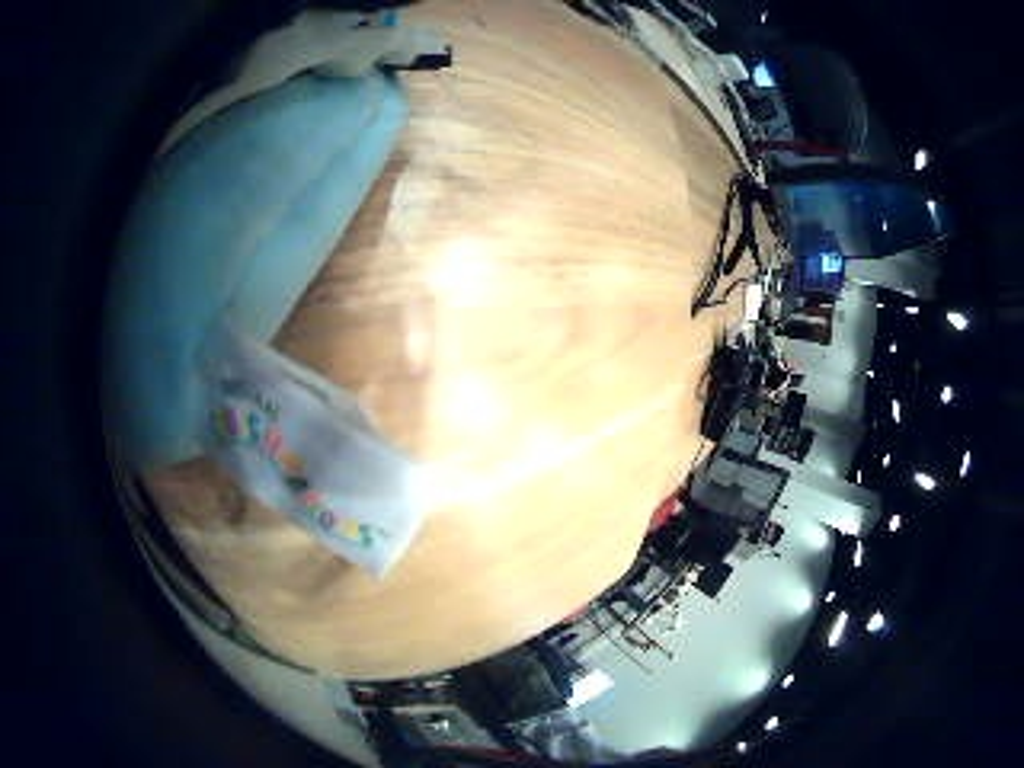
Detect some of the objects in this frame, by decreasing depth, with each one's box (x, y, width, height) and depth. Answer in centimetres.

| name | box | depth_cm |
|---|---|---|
| red object | [646, 493, 32, 41] | 102.6 |
| black cable | [691, 176, 48, 141] | 28.7 |

